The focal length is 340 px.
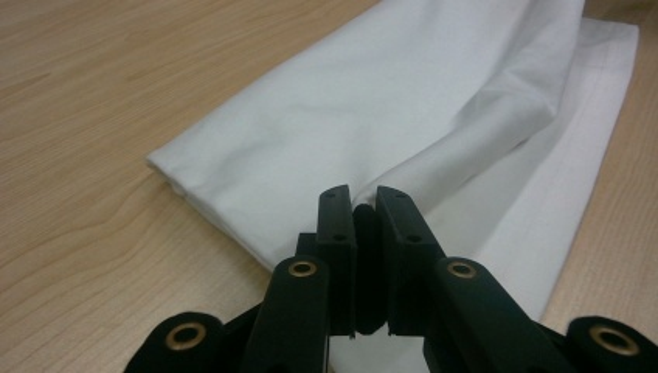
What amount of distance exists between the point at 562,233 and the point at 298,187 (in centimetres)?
13.3

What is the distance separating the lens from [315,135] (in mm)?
192

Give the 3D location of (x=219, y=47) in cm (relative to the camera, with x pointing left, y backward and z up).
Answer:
(8.9, -27.7, 11.5)

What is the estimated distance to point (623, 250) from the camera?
0.528ft

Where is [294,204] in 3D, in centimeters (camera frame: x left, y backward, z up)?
(1.6, -16.3, -0.9)

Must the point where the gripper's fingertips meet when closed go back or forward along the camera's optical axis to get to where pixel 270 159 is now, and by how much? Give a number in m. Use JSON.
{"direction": "forward", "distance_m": 0.068}

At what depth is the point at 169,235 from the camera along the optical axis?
0.168 m

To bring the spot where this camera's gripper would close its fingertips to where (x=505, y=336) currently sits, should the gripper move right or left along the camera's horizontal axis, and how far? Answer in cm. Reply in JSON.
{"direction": "right", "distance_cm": 1.6}

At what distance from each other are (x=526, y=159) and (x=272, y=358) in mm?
190

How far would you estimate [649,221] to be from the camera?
0.171m

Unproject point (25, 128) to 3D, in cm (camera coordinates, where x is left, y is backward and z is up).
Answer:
(19.7, -21.8, 3.8)

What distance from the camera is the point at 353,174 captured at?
0.177 meters

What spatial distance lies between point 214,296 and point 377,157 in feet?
0.352

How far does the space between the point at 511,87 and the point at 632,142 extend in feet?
0.299

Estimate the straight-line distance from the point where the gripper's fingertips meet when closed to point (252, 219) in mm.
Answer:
64

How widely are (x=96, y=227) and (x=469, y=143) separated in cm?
19.4

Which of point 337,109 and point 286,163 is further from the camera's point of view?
point 337,109

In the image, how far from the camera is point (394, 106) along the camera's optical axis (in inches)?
8.23

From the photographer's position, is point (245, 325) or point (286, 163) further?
point (286, 163)

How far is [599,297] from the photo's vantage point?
147mm

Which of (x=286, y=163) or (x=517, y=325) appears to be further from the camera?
(x=286, y=163)

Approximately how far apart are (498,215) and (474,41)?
0.451 feet

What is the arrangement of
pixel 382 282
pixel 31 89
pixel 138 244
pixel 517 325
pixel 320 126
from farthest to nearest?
pixel 31 89 → pixel 320 126 → pixel 138 244 → pixel 382 282 → pixel 517 325

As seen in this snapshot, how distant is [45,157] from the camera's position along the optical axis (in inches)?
7.92

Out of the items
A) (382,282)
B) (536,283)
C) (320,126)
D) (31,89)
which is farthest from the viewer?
(31,89)

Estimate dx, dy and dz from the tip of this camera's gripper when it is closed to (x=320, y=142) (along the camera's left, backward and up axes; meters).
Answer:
(0.015, -0.077, 0.031)

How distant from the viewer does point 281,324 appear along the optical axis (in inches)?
2.18
